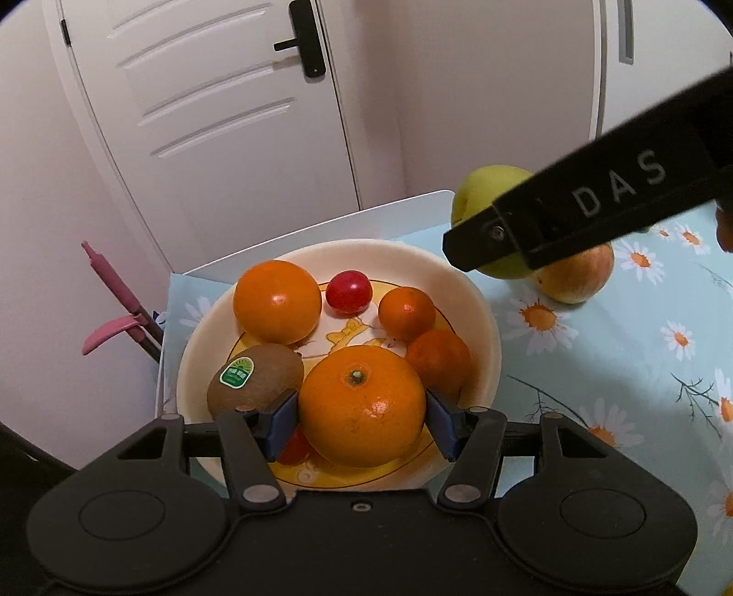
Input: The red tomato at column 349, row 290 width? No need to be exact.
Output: 0.03 m.
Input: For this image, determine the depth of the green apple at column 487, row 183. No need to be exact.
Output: 0.13 m.
